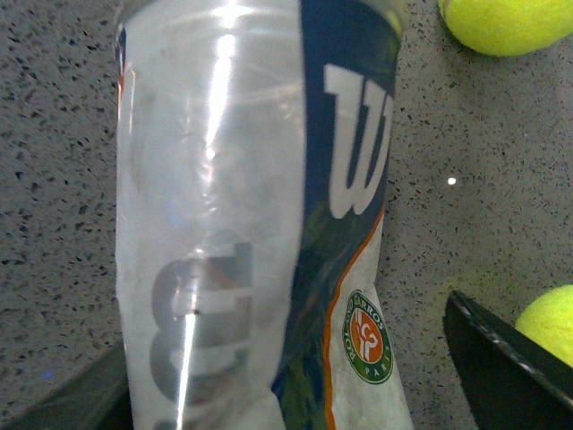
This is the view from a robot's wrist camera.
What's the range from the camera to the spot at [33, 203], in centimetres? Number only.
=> 11.8
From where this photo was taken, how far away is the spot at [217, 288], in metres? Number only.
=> 0.062
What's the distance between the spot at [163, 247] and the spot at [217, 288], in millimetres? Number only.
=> 13
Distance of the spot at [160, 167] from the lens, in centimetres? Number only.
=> 6.5
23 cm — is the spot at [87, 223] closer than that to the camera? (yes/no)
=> Yes.
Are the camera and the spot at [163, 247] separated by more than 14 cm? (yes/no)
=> No.
